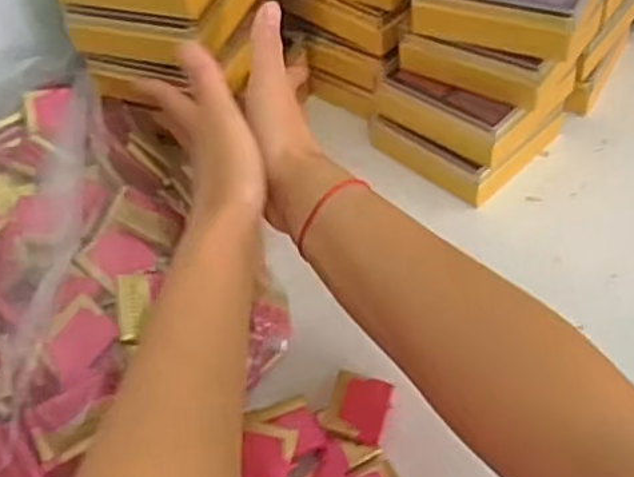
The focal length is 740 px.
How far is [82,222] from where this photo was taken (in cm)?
43.0

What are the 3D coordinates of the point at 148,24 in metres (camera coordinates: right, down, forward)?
(-0.106, -0.135, 0.467)

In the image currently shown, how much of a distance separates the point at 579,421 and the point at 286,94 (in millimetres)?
242

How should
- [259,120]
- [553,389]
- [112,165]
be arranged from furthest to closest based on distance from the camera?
[112,165] → [259,120] → [553,389]

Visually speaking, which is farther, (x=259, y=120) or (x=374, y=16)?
(x=374, y=16)

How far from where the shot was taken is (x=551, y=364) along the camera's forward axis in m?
0.284

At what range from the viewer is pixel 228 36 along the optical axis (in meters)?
0.493

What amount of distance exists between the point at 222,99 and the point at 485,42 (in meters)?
0.165

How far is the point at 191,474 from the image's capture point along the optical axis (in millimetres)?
295

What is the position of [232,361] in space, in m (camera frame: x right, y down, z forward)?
(-0.039, 0.057, 0.346)

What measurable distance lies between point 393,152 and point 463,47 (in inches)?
3.88

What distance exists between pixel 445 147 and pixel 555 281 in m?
0.114

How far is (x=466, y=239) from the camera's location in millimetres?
487

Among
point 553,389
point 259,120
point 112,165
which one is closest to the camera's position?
point 553,389

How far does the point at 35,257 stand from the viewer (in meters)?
0.419

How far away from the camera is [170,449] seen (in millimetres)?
296

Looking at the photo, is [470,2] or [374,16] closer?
[470,2]

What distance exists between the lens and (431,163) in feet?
1.672

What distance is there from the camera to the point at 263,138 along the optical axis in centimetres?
41.1

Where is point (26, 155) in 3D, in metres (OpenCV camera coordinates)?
(-0.184, -0.053, 0.471)

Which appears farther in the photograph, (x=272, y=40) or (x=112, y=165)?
(x=112, y=165)

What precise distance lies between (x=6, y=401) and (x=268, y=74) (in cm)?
22.4

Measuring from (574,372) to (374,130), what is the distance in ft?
0.969
